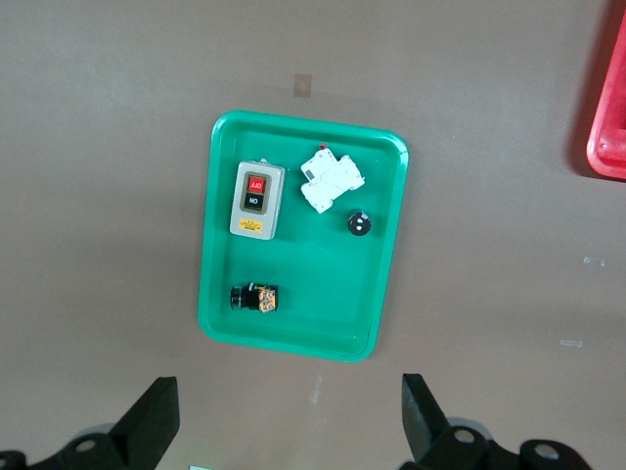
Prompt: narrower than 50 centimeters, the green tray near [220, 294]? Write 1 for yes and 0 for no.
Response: 1

